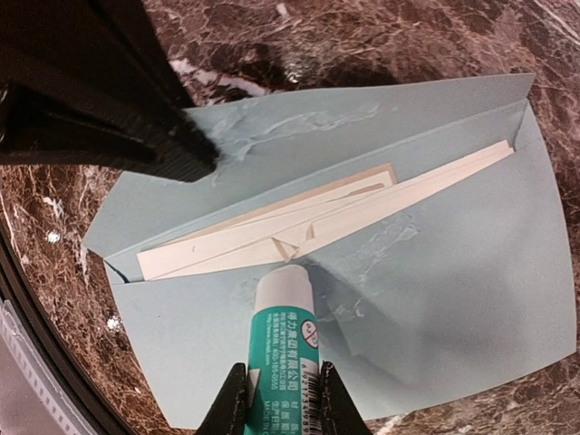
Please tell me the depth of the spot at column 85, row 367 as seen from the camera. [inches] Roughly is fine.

7

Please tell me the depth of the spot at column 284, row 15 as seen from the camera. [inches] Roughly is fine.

5

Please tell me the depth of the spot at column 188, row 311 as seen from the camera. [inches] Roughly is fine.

6

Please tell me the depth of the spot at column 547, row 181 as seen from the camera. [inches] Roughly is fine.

3

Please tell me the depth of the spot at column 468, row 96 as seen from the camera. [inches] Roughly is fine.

4

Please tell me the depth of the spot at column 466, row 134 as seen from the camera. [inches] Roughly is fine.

4

